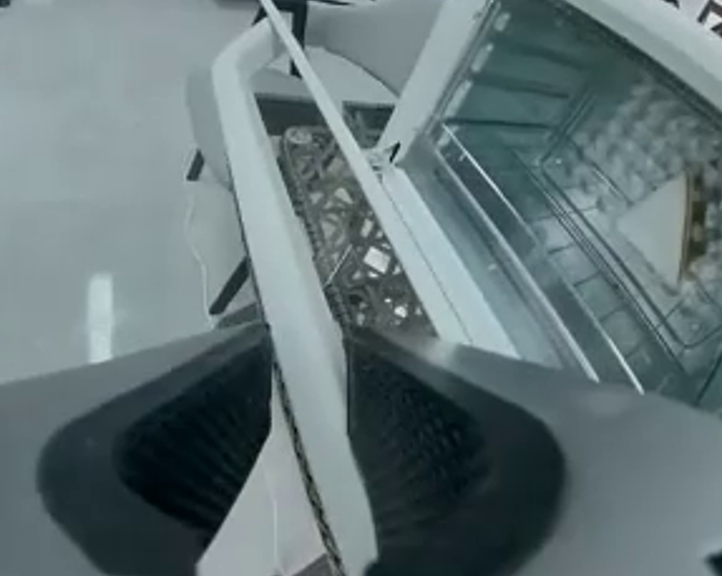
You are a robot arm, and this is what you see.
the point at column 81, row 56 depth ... 1189 mm.
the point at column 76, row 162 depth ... 966 mm.
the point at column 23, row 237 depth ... 797 mm.
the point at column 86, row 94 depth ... 1108 mm.
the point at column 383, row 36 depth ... 779 mm.
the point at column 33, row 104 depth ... 977 mm.
